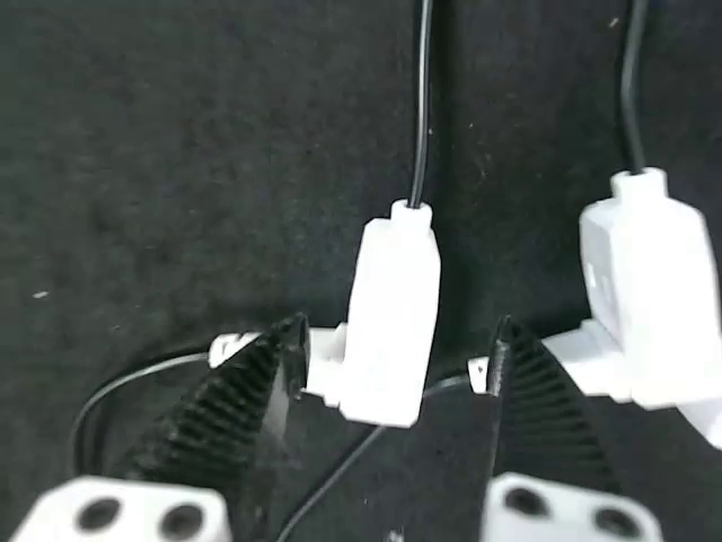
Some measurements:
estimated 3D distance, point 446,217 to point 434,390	6 centimetres
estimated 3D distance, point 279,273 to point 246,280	1 centimetre
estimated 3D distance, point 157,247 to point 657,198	13 centimetres
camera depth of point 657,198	12 centimetres
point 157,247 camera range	15 centimetres
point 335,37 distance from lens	12 centimetres
